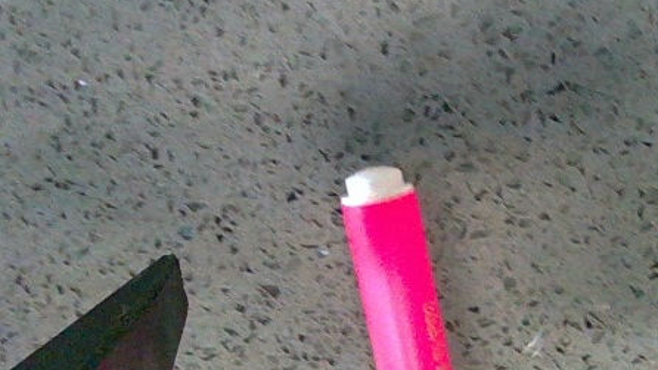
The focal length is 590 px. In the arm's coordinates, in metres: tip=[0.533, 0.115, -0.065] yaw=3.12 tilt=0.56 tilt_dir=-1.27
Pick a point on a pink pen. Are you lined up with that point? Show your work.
Pink pen: pixel (381, 204)
Spot straight below the gripper: (421, 260)
Gap right in the picture ~ -0.007 m
Gap up in the picture ~ 0.011 m
Picture right, in the arm's axes = (cos(yaw), sin(yaw)) = (cos(3.12), sin(3.12)) = (-1.000, 0.022)
Picture up, in the arm's axes = (-sin(yaw), cos(yaw)) = (-0.022, -1.000)
Move = gap right * picture right + gap up * picture up = -0.007 * (-1.000, 0.022) + 0.011 * (-0.022, -1.000) = (0.007, -0.011) m
New position = tip + move = (0.533, 0.115) + (0.007, -0.011) = (0.540, 0.104) m
Length of the move = sqrt(0.007**2 + (-0.011)**2) = 0.013 m
Lined up (within 0.02 m)? 0.013 < 0.02, so yes
